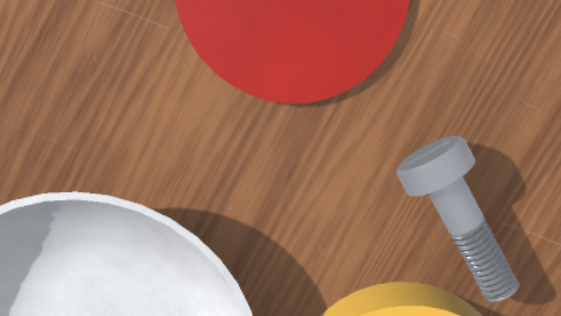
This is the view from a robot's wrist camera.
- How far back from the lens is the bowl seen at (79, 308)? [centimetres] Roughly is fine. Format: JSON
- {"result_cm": 25}
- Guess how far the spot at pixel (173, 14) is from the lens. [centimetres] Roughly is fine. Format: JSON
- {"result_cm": 23}
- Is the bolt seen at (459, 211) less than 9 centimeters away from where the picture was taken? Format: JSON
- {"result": false}
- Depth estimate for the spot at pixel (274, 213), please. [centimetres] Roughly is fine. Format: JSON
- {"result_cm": 24}
